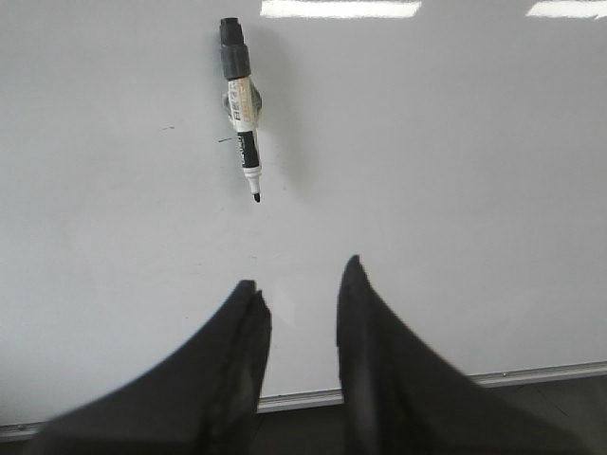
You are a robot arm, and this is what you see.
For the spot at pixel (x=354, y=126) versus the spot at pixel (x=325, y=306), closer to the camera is the spot at pixel (x=354, y=126).
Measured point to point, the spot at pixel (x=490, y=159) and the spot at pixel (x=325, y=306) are 20 cm apart.
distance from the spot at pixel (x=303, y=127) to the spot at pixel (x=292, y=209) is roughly 7 cm
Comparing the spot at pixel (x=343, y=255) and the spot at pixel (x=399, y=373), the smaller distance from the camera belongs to the spot at pixel (x=399, y=373).
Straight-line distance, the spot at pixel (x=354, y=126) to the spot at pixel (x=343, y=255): 12 cm.
